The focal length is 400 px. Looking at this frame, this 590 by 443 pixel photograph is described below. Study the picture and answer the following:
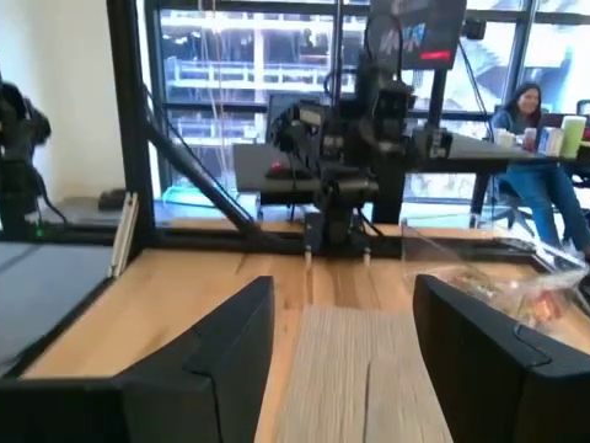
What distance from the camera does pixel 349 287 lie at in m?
0.639

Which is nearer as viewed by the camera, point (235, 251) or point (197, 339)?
point (197, 339)

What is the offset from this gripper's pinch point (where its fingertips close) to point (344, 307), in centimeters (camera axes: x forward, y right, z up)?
(47.4, 6.0, -10.6)

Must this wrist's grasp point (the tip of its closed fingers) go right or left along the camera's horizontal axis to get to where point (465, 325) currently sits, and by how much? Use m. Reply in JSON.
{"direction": "right", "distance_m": 0.018}

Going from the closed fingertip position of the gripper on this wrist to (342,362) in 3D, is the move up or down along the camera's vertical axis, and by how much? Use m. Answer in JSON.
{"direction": "down", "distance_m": 0.147}

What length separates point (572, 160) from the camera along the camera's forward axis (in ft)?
6.991

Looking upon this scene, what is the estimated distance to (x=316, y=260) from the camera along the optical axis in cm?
73.0

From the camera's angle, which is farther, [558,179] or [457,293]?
[558,179]

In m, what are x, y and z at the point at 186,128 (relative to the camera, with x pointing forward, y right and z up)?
(3.588, -0.965, 0.827)

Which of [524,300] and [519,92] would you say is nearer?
[524,300]

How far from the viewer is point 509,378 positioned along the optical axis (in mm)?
61

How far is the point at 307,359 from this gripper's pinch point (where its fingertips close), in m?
0.392

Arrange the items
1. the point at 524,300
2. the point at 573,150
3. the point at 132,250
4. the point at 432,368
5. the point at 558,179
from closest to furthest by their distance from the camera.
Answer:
the point at 432,368 < the point at 524,300 < the point at 132,250 < the point at 573,150 < the point at 558,179

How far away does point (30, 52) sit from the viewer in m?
2.904

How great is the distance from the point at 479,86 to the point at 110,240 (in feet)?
11.101

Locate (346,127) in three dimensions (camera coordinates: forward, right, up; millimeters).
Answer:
(535, 69, 126)

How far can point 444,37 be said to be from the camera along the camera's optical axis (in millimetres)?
996

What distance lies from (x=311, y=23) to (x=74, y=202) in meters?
2.416

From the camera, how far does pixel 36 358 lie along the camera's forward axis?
1.511 feet

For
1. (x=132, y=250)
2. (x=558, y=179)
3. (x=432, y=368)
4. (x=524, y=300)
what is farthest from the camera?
(x=558, y=179)

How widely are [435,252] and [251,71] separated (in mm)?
3037

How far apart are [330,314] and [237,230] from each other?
30.4 cm

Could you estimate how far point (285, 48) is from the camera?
10.890 feet

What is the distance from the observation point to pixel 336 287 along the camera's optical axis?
638mm

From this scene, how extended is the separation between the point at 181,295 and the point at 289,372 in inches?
8.94

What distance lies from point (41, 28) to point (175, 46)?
37.56 inches

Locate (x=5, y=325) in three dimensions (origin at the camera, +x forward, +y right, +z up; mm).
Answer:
(520, -372, -134)
